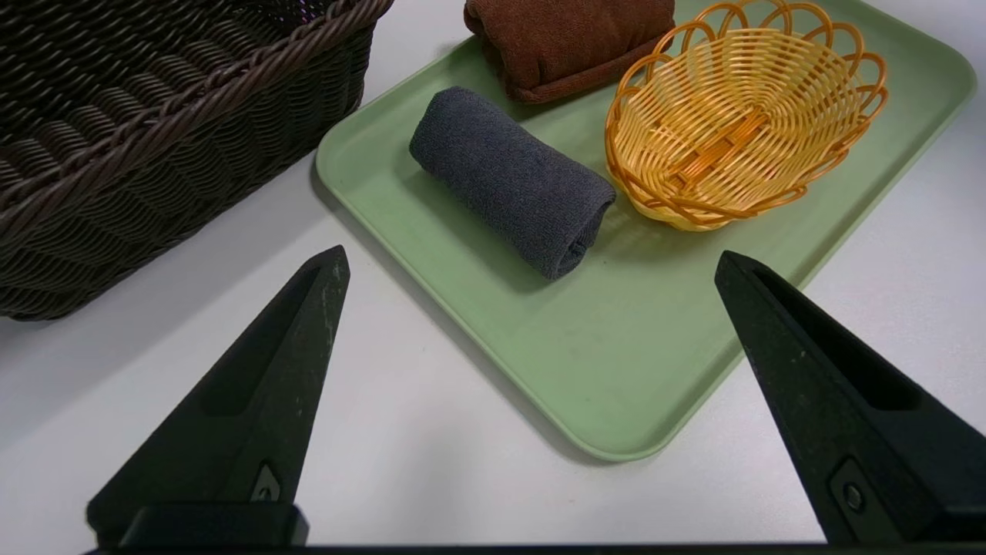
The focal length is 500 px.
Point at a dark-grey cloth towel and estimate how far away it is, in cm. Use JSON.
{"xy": [539, 197], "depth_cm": 24.8}
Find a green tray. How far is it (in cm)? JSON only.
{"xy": [611, 341], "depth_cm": 26.5}
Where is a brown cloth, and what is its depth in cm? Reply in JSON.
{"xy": [563, 45], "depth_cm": 29.7}
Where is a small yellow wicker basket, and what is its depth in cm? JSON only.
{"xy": [741, 114], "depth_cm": 31.1}
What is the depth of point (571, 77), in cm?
31.4
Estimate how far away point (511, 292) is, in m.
0.278
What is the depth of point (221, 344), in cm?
27.0
